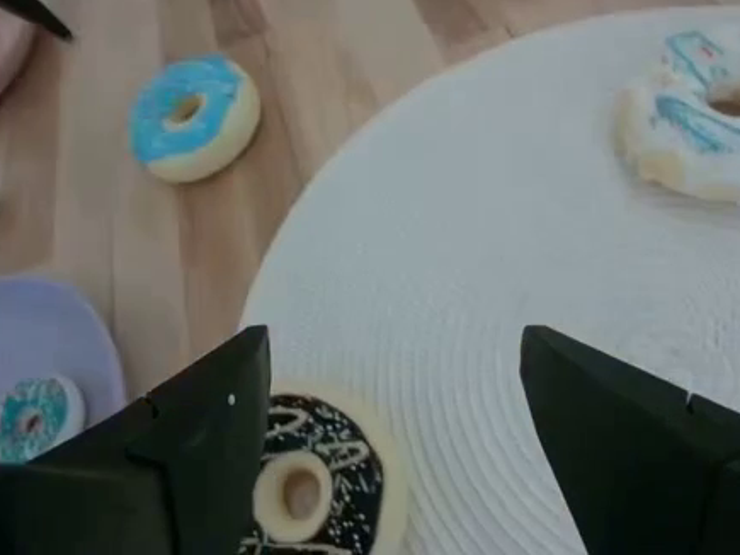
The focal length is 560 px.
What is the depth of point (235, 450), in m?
0.08
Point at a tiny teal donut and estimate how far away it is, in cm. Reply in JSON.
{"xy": [38, 421], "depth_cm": 26.5}
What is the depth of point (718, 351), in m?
0.20
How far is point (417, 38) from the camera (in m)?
0.33
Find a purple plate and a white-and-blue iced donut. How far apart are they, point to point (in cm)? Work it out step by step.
Purple plate: pixel (19, 331), depth ~ 30.8 cm
White-and-blue iced donut: pixel (196, 109), depth ~ 32.5 cm
Offset in the image plane ~ 15.8 cm
Depth offset = 32.5 - 30.8 = 1.7 cm
Total distance = sqrt(offset in the image plane**2 + depth offset**2) = sqrt(15.8**2 + 1.7**2) = 15.9 cm
